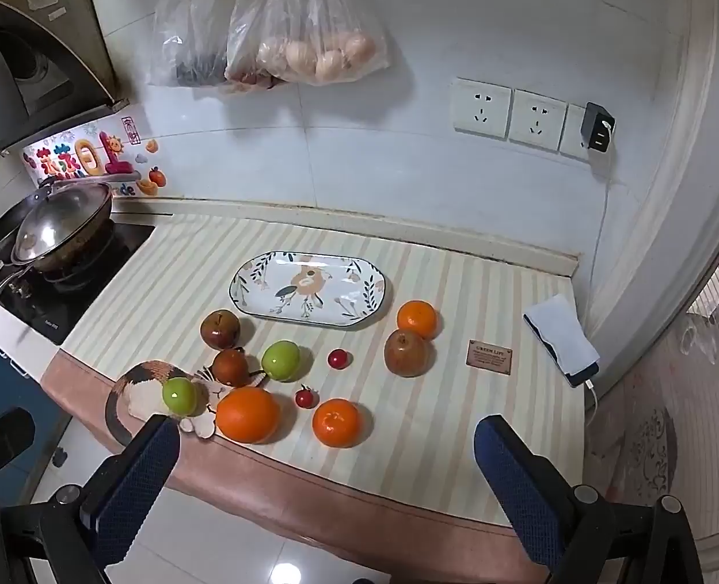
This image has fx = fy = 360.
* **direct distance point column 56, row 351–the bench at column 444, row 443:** 78.3 cm
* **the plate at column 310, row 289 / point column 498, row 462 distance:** 55.6 cm
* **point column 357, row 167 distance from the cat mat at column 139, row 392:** 56.2 cm
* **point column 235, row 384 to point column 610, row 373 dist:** 72.3 cm
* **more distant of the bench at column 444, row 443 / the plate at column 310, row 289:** the plate
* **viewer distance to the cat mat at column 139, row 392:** 50.0 cm
